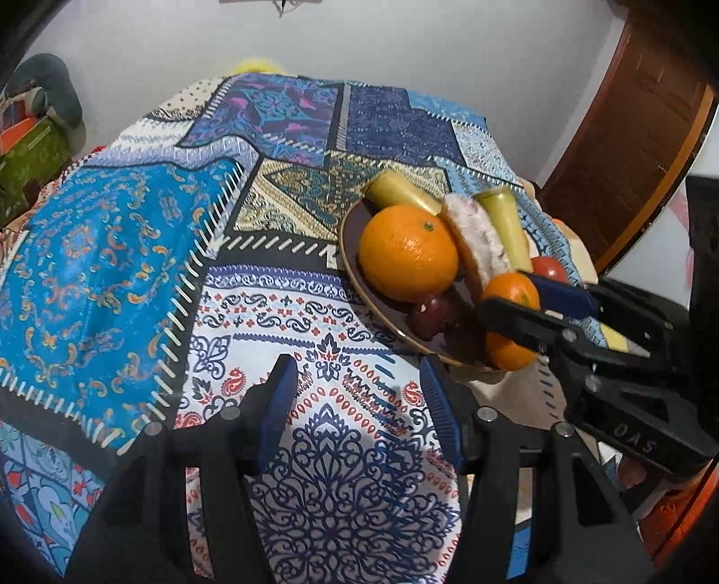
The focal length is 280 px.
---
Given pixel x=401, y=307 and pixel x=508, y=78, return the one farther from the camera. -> pixel x=508, y=78
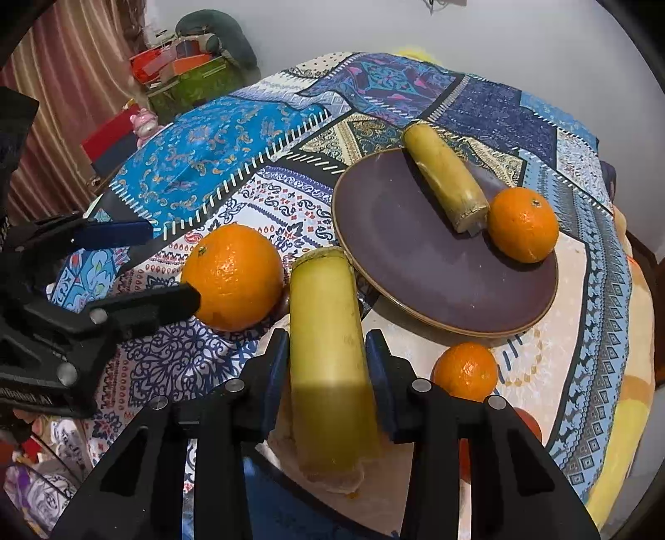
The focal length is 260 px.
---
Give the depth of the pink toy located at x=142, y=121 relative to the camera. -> 594 mm
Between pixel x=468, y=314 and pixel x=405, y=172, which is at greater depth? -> pixel x=405, y=172
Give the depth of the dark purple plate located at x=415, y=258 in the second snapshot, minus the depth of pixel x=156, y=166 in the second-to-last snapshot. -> -32 mm
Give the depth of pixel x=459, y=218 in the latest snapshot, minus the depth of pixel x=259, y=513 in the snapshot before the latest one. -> 65 mm
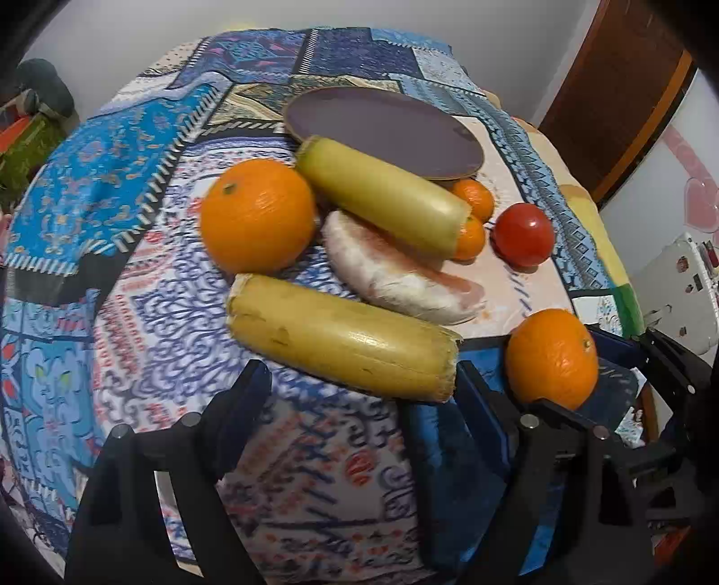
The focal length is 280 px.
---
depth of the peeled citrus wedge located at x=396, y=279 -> 137 mm
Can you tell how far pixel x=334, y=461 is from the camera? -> 103 mm
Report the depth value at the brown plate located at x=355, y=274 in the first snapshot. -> 176 mm
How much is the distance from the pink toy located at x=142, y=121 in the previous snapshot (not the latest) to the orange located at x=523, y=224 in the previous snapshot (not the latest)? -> 1014 mm
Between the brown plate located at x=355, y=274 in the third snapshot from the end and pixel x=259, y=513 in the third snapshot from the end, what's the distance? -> 154 mm
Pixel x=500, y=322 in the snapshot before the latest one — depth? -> 129 mm
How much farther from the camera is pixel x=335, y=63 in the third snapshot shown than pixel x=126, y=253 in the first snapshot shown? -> 200 mm
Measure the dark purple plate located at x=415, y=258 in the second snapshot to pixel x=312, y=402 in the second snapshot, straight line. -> 123 mm
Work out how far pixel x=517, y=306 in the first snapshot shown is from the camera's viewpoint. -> 112 mm
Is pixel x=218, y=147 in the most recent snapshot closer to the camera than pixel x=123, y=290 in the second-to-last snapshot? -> no
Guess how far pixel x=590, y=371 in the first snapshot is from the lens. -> 72 mm
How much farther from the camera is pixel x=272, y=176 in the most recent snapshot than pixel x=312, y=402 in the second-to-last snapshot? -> 33 mm
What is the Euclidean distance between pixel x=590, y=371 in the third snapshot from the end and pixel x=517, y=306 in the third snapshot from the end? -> 48 mm
